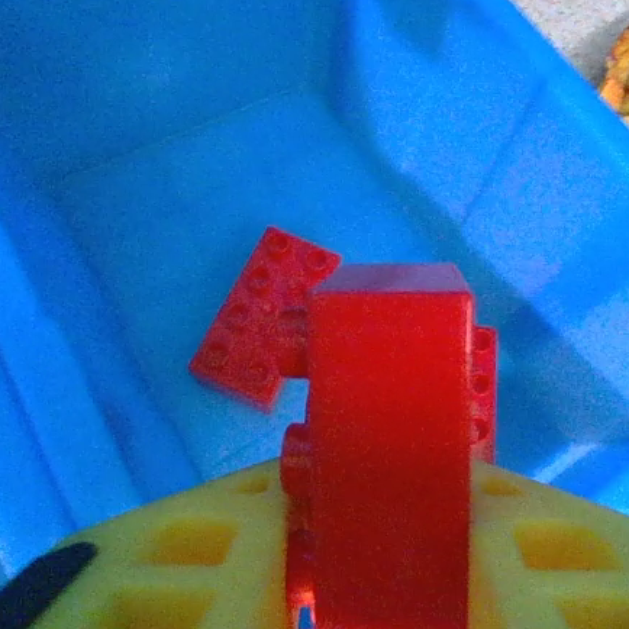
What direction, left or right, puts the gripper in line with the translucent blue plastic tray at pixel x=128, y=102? Confirmed: left.
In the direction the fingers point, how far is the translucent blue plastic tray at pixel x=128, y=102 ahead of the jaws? Still 0.152 meters.
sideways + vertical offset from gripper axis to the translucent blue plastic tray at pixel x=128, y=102 Shift 0.096 meters to the left and 0.037 meters up.
